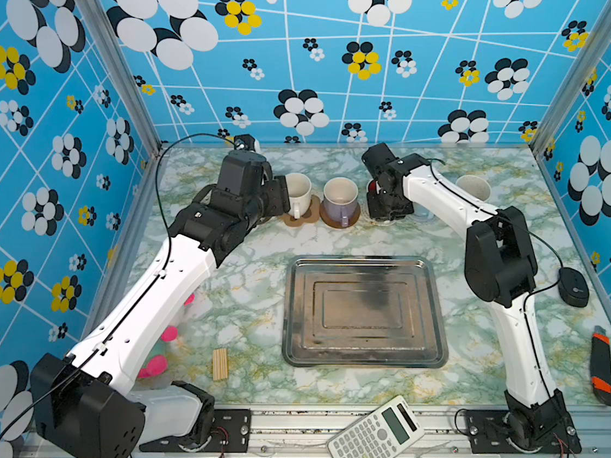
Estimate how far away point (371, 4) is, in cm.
94.1
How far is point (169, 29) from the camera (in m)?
0.977
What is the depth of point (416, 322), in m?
0.883
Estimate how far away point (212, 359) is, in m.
0.831
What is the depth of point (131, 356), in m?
0.424
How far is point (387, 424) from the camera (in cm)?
74.9
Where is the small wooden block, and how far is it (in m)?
(219, 356), 0.826 m
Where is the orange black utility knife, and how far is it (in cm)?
(603, 389), 78.0 cm
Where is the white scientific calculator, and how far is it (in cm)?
(376, 439), 73.4 cm
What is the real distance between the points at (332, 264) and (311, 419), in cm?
33.3
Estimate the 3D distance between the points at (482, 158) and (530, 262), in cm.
64.1
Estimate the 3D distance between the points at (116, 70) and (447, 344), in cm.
102.5
